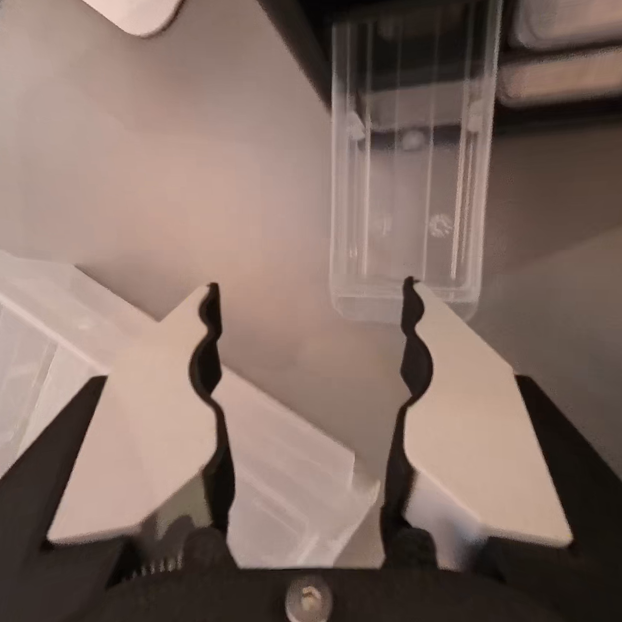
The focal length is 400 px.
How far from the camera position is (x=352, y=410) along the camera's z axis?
0.857 feet

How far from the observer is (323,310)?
0.861 feet

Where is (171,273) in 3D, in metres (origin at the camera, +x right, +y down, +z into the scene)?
(-0.102, -0.025, 0.294)

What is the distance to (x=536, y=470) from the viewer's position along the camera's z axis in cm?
6.8

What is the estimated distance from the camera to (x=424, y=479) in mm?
67

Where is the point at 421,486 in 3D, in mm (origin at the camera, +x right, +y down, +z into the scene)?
(19, 31, 68)

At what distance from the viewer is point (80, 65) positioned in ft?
0.995

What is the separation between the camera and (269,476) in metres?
0.192

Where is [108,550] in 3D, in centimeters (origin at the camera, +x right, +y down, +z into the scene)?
(-3.0, 3.5, 5.7)

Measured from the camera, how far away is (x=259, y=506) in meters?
0.286

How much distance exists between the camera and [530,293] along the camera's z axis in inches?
8.89

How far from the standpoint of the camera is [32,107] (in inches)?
12.56
